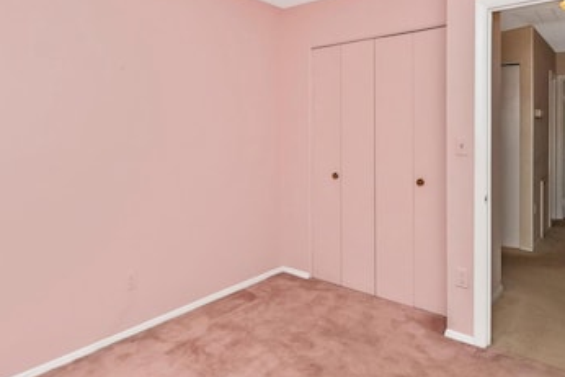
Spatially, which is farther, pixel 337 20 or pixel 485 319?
pixel 337 20

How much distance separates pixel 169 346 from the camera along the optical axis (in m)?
2.75

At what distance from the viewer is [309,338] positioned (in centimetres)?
288

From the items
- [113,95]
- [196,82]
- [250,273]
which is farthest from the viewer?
[250,273]

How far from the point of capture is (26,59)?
215 centimetres

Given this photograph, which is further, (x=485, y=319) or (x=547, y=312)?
(x=547, y=312)

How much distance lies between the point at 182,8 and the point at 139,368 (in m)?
2.30

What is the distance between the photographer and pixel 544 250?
4.91 m

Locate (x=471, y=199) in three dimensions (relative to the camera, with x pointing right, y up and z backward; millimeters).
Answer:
(1139, -48, -2748)

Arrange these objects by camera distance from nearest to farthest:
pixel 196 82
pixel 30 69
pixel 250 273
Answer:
pixel 30 69, pixel 196 82, pixel 250 273

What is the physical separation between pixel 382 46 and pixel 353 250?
1.65 meters

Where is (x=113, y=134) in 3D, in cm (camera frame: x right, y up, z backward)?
(-106, 34, -261)

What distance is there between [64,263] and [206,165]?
1197mm

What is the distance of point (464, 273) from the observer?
9.35 feet

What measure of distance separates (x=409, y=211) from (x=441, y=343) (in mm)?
907

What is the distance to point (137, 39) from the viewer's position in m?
2.66

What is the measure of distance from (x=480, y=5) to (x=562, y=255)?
10.7ft

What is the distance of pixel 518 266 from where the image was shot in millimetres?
4370

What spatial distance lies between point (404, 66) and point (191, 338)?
239cm

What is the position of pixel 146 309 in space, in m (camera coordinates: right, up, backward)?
(-0.91, -0.78, -2.95)

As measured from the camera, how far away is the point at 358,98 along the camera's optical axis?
346 cm

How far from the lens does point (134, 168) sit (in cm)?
277

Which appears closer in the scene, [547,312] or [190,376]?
[190,376]
